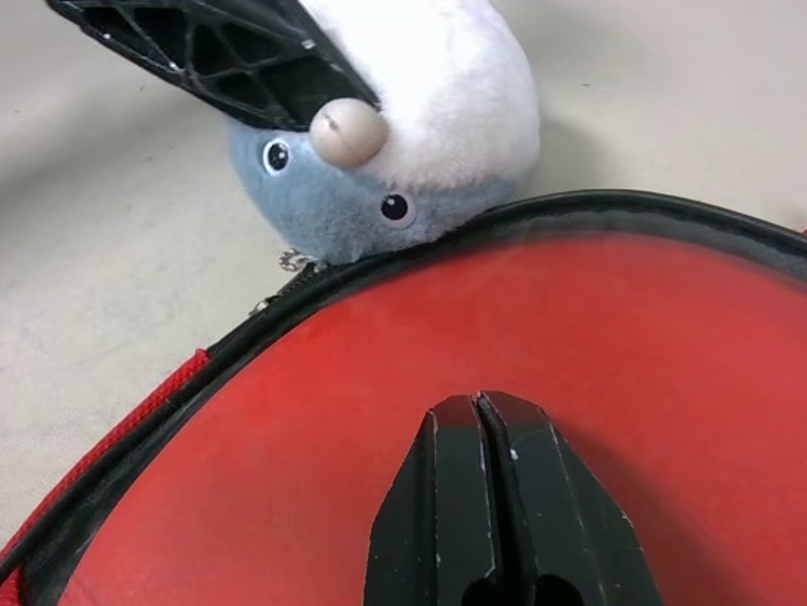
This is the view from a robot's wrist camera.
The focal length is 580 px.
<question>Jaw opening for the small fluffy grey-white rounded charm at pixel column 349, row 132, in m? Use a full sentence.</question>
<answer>To fit around the small fluffy grey-white rounded charm at pixel column 349, row 132, the fingers should spread 0.014 m.</answer>
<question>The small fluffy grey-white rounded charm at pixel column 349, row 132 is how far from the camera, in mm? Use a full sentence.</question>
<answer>Measured from the camera, the small fluffy grey-white rounded charm at pixel column 349, row 132 is 117 mm away.</answer>
